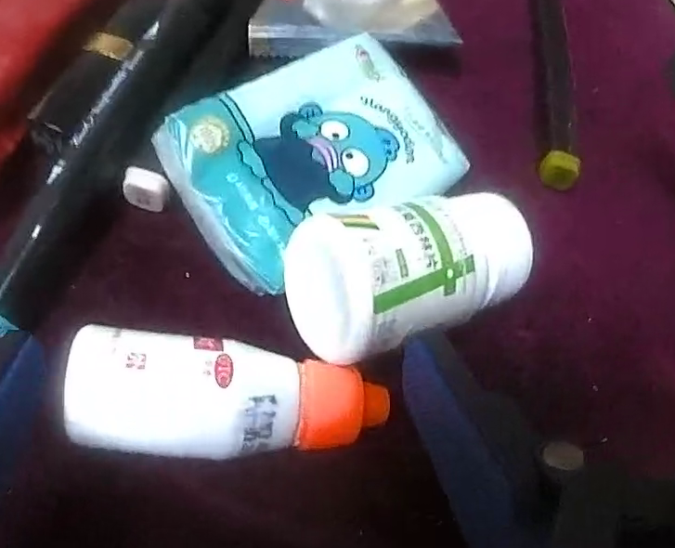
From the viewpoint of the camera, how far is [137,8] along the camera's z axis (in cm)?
16.4

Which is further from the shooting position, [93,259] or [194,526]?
[93,259]

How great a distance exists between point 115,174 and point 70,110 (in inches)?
0.94

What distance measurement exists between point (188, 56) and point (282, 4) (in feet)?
0.127

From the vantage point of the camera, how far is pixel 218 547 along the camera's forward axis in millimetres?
124

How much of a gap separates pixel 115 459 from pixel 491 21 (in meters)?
0.220

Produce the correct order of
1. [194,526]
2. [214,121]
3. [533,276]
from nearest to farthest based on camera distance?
[194,526]
[214,121]
[533,276]

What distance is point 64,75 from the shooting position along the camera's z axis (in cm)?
15.3

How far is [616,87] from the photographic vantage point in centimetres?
22.3

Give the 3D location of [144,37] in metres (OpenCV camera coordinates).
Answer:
(-0.058, -0.073, 0.157)

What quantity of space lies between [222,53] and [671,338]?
17.9cm

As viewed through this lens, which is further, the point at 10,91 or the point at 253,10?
the point at 253,10

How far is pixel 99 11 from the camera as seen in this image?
6.54 inches

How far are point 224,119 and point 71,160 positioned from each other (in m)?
0.044

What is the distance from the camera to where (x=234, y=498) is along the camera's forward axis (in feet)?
0.427

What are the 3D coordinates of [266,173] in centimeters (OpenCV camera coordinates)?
(-1.8, -2.6, 14.5)

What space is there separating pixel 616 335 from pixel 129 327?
0.146 meters

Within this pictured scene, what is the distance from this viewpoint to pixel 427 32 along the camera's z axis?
7.41 inches

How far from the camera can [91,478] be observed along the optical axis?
0.124 meters

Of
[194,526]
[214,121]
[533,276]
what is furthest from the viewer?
[533,276]

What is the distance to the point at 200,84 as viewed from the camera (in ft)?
0.535

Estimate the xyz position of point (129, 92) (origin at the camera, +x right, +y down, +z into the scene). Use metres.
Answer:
(-0.059, -0.051, 0.149)

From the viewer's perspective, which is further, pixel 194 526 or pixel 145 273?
pixel 145 273
